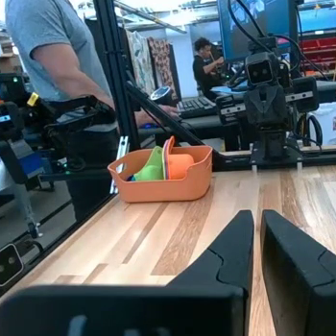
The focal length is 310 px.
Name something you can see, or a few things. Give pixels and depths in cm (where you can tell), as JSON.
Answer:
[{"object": "basket", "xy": [161, 186], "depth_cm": 62.7}, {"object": "measuring cups", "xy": [167, 161], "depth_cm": 64.5}, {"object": "person", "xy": [61, 62]}]

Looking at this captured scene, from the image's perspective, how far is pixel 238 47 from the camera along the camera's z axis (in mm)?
1356

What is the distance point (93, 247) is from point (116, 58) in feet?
1.465

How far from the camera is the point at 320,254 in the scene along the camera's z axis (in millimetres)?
67

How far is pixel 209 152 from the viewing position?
0.646 meters

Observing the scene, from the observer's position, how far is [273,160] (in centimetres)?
71.6

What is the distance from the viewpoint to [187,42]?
18.671 feet

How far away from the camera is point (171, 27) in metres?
5.541

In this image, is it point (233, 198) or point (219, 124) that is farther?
point (219, 124)

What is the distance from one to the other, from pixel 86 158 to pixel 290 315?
2.972 ft

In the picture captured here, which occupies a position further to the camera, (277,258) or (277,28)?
(277,28)

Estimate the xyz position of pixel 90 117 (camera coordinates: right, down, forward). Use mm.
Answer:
(-196, -132, 873)

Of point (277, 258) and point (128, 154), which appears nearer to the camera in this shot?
point (277, 258)

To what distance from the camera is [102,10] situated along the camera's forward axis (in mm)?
734

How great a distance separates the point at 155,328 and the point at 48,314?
12 millimetres

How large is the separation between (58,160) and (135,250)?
0.547 meters

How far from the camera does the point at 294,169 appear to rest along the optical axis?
68.9 centimetres

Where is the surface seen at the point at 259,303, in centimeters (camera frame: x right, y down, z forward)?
(10.0, 14.8, 32.7)
